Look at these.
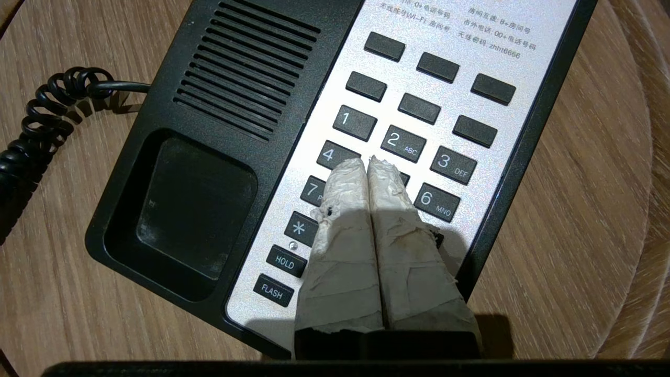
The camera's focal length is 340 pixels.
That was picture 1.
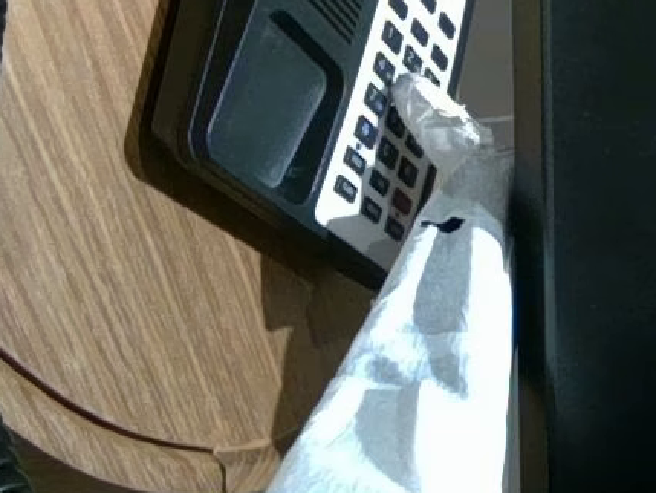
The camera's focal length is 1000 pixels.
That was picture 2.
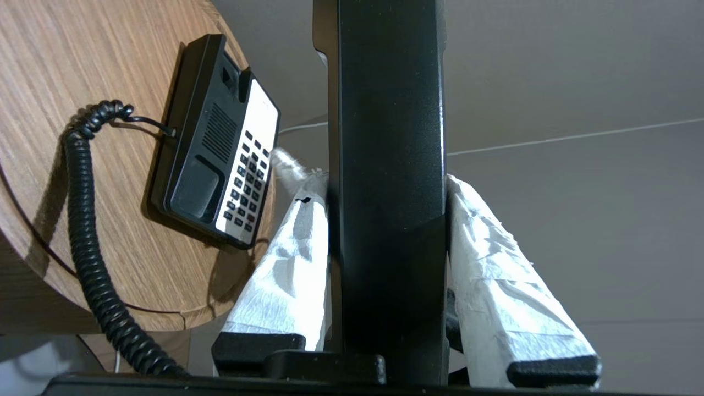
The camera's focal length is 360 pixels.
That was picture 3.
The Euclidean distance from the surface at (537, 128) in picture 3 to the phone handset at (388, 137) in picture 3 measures 1009 mm.
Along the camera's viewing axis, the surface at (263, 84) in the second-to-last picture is 378 mm out.
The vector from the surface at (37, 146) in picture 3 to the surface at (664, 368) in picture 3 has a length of 1120 mm.
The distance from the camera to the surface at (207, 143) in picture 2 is 352 mm.
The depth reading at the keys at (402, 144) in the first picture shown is 125 mm.
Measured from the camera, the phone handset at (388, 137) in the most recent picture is 115 mm away.
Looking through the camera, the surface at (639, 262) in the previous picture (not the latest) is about 92 mm away.
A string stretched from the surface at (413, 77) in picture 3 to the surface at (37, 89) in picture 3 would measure 285 mm.
